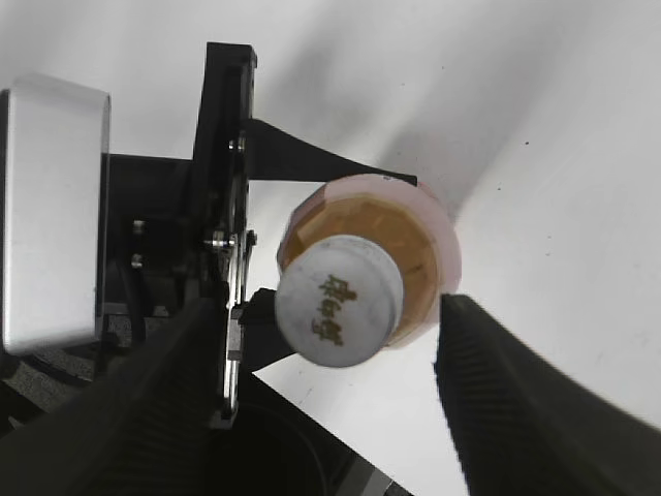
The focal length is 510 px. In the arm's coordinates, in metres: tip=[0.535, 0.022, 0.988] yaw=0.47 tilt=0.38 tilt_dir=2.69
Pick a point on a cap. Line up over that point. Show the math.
Cap: pixel (340, 300)
Spot straight below the gripper: (329, 332)
Error right in the picture: about 0.003 m
Error up in the picture: about 0.008 m
Picture right, in the arm's axes = (cos(yaw), sin(yaw)) = (cos(0.47), sin(0.47)) = (0.892, 0.453)
Picture up, in the arm's axes = (-sin(yaw), cos(yaw)) = (-0.453, 0.892)
Move = error right * picture right + error up * picture up = 0.003 * (0.892, 0.453) + 0.008 * (-0.453, 0.892) = (-0.001, 0.008) m
Target = tip + move = (0.535, 0.022) + (-0.001, 0.008) = (0.534, 0.030) m
Length of the move = sqrt((-0.001)^2 + 0.008^2) = 0.008 m
Lined up to begin with (within 0.02 m)? 0.008 < 0.02, so yes
